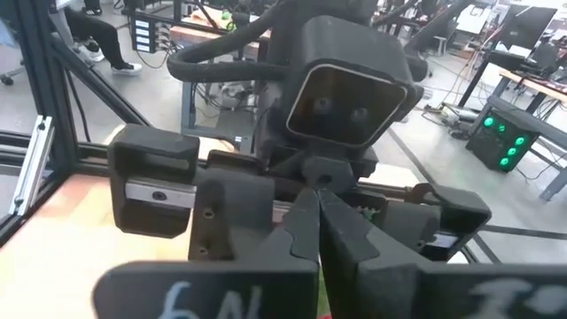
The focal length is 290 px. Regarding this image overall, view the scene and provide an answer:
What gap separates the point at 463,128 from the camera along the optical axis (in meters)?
3.513

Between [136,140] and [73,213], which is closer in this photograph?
[136,140]

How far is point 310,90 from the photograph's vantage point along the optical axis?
0.400 feet

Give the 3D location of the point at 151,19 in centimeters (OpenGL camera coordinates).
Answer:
(-74.6, 76.8, -159.3)

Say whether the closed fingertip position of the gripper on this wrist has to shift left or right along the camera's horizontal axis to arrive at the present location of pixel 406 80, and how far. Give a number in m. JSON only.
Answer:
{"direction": "right", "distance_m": 0.040}

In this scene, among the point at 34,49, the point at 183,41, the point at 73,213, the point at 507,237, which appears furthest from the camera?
the point at 507,237

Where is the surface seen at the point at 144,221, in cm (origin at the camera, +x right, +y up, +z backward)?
(-6.7, -3.0, -13.7)

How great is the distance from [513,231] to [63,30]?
275.3cm

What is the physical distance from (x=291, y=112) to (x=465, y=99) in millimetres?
4753

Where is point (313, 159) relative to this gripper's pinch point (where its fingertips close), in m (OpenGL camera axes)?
(0.003, 0.018, -0.029)

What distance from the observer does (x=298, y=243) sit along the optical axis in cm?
6.7

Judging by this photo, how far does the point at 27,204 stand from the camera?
0.418 meters

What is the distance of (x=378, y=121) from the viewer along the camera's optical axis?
133 mm

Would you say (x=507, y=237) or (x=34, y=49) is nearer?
(x=34, y=49)

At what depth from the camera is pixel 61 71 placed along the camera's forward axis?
42.1 centimetres

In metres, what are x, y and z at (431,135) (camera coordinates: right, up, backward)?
(1.727, 0.270, -3.388)

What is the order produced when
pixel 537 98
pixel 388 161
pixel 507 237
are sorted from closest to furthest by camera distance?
pixel 507 237 < pixel 388 161 < pixel 537 98

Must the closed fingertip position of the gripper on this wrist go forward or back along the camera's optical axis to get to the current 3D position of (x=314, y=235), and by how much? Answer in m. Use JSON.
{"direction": "back", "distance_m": 0.039}

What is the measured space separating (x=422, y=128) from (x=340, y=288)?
3846 millimetres

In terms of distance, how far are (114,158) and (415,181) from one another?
733 mm

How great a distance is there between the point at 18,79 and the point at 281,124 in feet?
10.105

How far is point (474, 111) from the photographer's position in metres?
3.831

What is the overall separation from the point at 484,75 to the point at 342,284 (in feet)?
16.162

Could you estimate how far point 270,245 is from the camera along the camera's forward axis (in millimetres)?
65

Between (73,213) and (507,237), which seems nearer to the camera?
(73,213)

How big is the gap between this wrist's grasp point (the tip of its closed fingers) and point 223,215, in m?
0.039

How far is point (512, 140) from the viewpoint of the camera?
2768 mm
